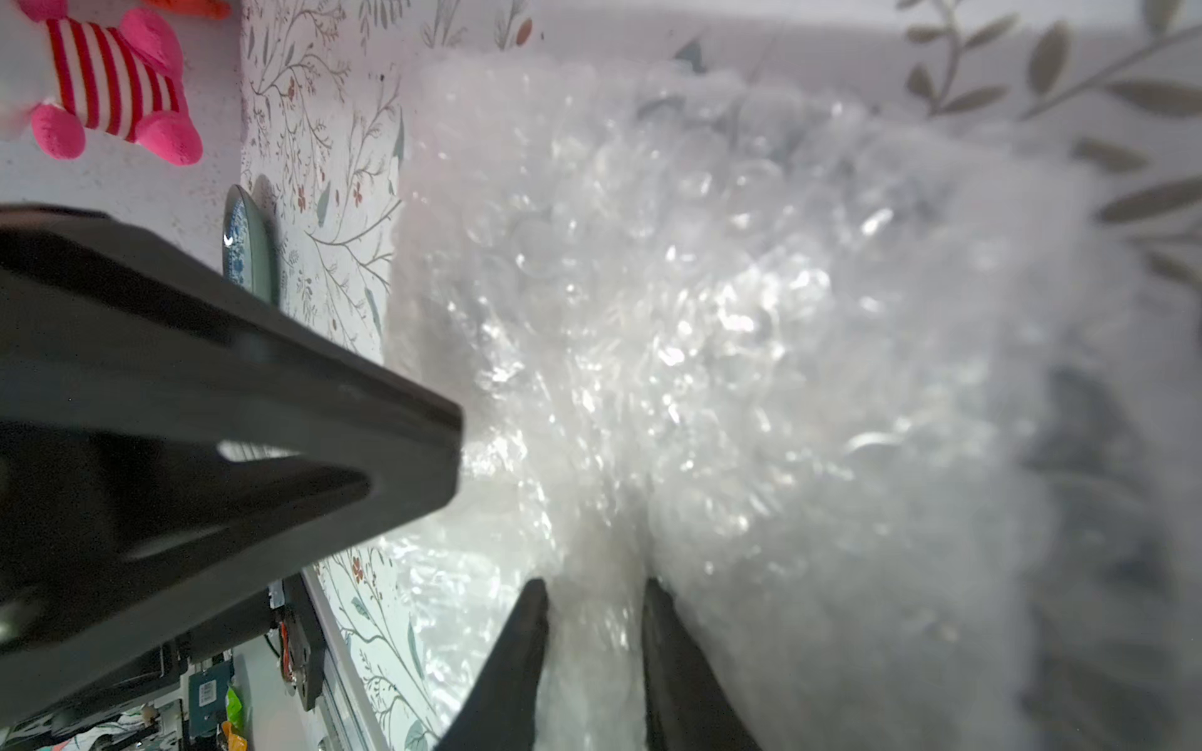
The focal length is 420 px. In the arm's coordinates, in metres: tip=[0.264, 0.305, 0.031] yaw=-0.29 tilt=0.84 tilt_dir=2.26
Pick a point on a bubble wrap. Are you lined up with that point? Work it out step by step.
Bubble wrap: pixel (682, 387)
Spot straight below the gripper: (647, 576)
Gap right in the image: about 0.013 m
Gap up in the image: about 0.047 m
Image right, in the arm's axes = (cos(yaw), sin(yaw)) = (cos(-0.29), sin(-0.29)) = (0.958, -0.286)
Image up, in the arm's axes = (-sin(yaw), cos(yaw)) = (0.286, 0.958)
Move = gap right * image right + gap up * image up = 0.013 * (0.958, -0.286) + 0.047 * (0.286, 0.958) = (0.026, 0.041) m
Goal = tip + move = (0.264, 0.305) + (0.026, 0.041) = (0.290, 0.346) m
Length of the move = sqrt(0.026^2 + 0.041^2) = 0.049 m
Lined up (within 0.02 m)? 0.049 >= 0.02, so no
